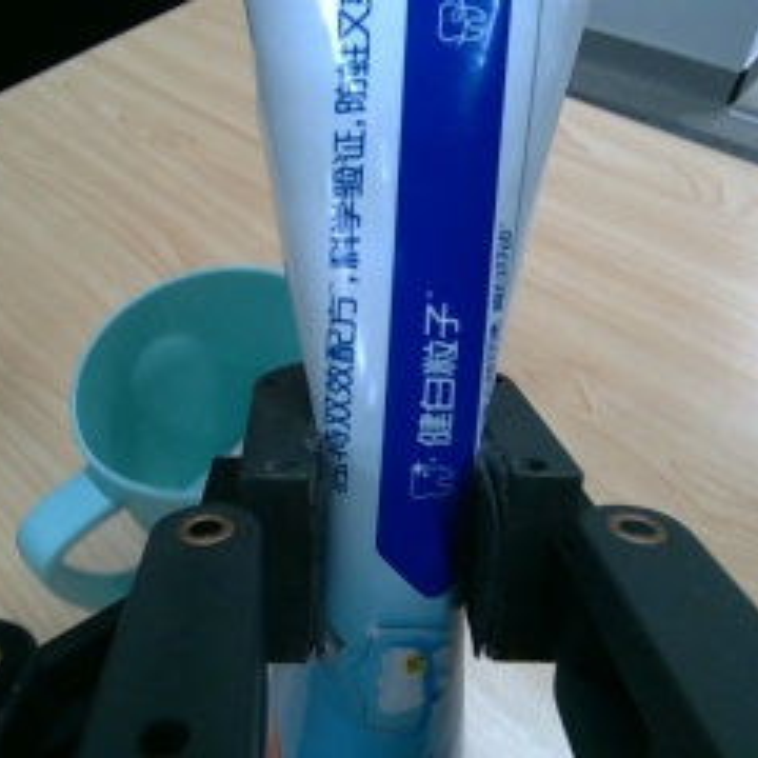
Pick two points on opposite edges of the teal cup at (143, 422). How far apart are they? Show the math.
Physical size ≈ 11.3 cm
Opposite edges: (37, 573), (252, 268)
Apparent size = √((252 − 37)² + (573 − 268)²) = 373 px
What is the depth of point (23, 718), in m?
0.05
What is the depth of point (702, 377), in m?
0.31
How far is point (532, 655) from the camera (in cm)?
7.9
